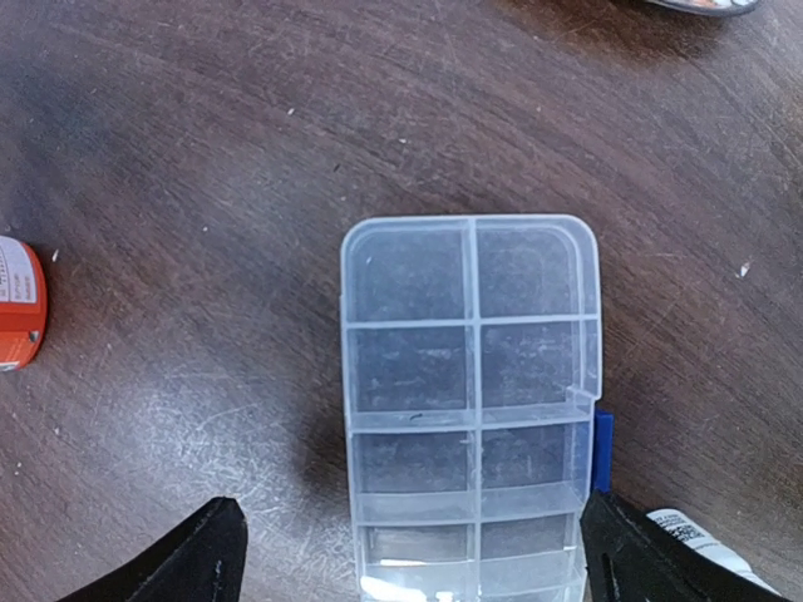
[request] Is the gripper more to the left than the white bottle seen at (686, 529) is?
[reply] yes
